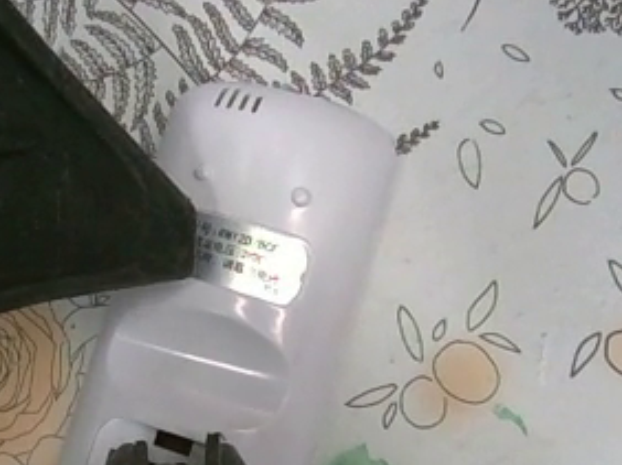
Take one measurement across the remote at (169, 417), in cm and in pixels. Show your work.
True span: about 4.3 cm
Endpoints: (85, 390), (308, 462)
Span in pixels = sqrt((308 - 85)^2 + (462 - 390)^2) = 234 px
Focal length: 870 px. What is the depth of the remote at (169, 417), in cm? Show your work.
Depth = focal length * true span / span in pixels = 870 * 4.3 / 234 = 16.0 cm
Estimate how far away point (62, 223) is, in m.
0.128
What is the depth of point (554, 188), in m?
0.165
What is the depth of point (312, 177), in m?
0.154
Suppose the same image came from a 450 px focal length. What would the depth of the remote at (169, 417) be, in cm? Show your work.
Depth = focal length * true span / span in pixels = 450 * 4.3 / 234 = 8.3 cm
